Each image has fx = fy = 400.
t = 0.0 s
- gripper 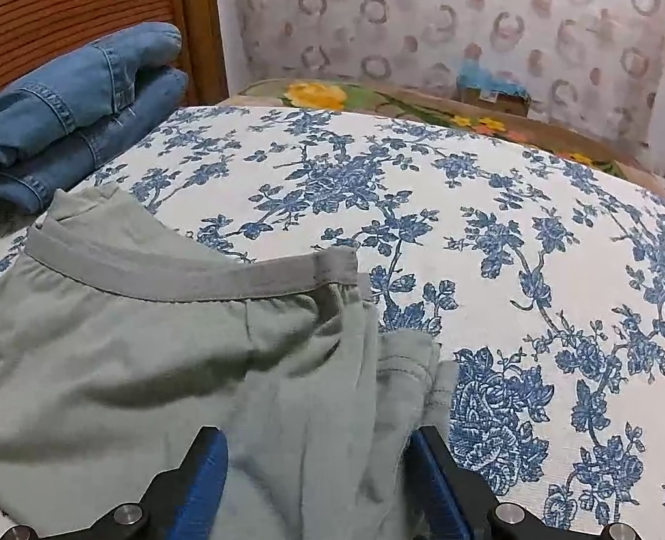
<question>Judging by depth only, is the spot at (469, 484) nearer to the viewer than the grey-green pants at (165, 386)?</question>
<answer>Yes</answer>
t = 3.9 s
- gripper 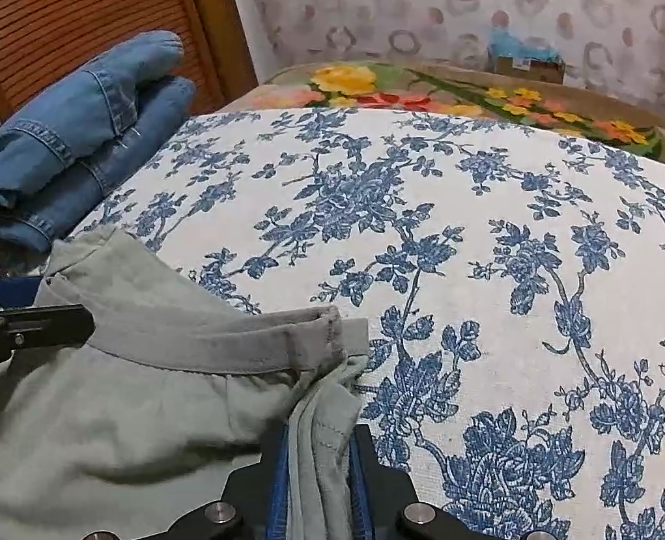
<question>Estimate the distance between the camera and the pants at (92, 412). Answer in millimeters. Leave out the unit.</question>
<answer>134</answer>
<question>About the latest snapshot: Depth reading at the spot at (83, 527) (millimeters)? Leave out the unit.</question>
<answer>107</answer>
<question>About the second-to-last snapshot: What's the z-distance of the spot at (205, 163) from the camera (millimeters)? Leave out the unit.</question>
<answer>284</answer>
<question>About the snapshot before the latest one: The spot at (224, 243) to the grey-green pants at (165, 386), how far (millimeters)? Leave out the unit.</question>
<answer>97</answer>
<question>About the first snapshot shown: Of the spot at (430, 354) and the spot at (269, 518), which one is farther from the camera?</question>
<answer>spot at (430, 354)</answer>
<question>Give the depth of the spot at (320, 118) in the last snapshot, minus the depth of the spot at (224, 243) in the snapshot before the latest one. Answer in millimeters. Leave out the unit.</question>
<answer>109</answer>
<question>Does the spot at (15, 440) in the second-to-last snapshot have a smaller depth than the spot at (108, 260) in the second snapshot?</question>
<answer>Yes</answer>
